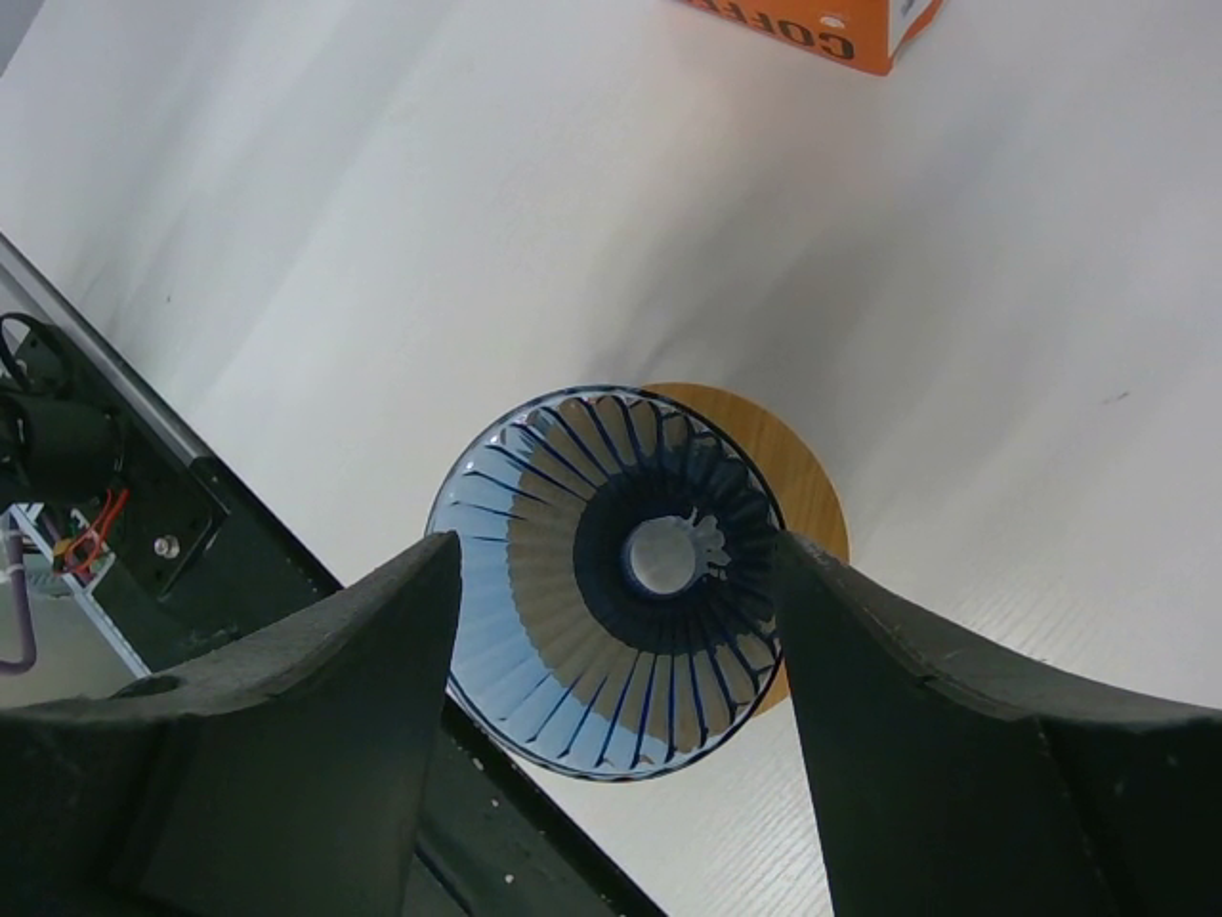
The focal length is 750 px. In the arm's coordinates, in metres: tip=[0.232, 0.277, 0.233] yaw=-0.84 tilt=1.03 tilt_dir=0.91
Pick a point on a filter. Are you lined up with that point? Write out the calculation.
Filter: at (673, 511)
Where the gripper would land, going straight down: (705, 549)
Offset right in the image ~ -0.010 m
Offset up in the image ~ 0.012 m
Image right, in the arm's axes = (cos(yaw), sin(yaw)) = (cos(-0.84), sin(-0.84)) = (0.667, -0.745)
Image up, in the arm's axes = (-sin(yaw), cos(yaw)) = (0.745, 0.667)
Move = offset right * image right + offset up * image up = -0.010 * (0.667, -0.745) + 0.012 * (0.745, 0.667) = (0.002, 0.015) m
New position = tip + move = (0.232, 0.277) + (0.002, 0.015) = (0.234, 0.292) m
Distance to move = sqrt(0.002**2 + 0.015**2) = 0.015 m
Lined up (within 0.02 m)? 0.015 < 0.02, so yes
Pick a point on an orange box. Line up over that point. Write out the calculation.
Orange box: at (860, 33)
Where the gripper would land, going straight down: (705, 549)
Offset right in the image ~ 0.058 m
Offset up in the image ~ 0.216 m
Image right, in the arm's axes = (cos(yaw), sin(yaw)) = (cos(-0.84), sin(-0.84)) = (0.667, -0.745)
Image up, in the arm's axes = (-sin(yaw), cos(yaw)) = (0.745, 0.667)
Move = offset right * image right + offset up * image up = 0.058 * (0.667, -0.745) + 0.216 * (0.745, 0.667) = (0.200, 0.101) m
New position = tip + move = (0.232, 0.277) + (0.200, 0.101) = (0.432, 0.378) m
Distance to move = sqrt(0.200**2 + 0.101**2) = 0.224 m
Lined up before moving (within 0.02 m)? 0.224 >= 0.02, so no
